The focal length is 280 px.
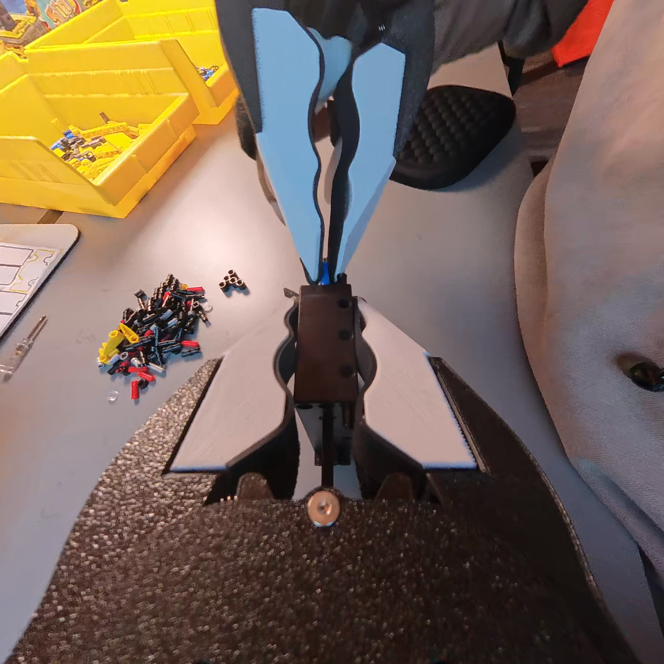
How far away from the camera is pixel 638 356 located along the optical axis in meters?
0.143

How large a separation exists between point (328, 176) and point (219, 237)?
18.4 centimetres

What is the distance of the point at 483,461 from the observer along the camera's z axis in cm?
6.5

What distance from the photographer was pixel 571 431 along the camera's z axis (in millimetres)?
165

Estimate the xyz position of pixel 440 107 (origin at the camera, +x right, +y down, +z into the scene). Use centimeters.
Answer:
(13.1, -27.2, 33.7)

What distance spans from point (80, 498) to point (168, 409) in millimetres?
209

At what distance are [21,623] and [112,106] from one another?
60.2cm

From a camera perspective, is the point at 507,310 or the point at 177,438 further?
the point at 507,310

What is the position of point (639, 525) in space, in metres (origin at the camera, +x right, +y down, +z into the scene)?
(0.161, 0.101, 0.146)

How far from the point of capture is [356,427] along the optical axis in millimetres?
78

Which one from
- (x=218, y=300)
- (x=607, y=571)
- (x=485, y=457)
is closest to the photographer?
(x=485, y=457)

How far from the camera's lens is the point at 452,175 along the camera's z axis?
295 mm

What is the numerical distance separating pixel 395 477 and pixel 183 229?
0.362 m

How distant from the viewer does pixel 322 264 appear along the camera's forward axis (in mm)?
135

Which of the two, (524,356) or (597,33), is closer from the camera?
(524,356)

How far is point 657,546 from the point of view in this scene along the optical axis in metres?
0.141

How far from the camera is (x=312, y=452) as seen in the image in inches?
7.69
